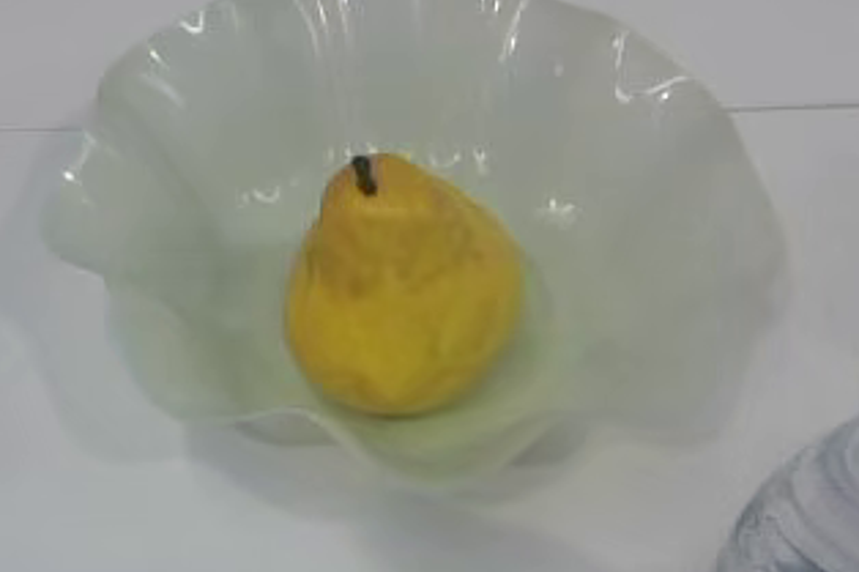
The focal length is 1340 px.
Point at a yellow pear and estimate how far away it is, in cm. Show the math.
Position in the image: (403, 286)
Edge pixels: (356, 412), (454, 186)
Span in the image = √((454 - 356)² + (412 - 186)²) = 246 px
True span ≈ 7.2 cm
Depth = focal length × true span / span in the image = 1340 × 7.2 / 246 = 39.2 cm
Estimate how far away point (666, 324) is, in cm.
42.9
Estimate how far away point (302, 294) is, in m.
0.390
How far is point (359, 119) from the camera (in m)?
0.470
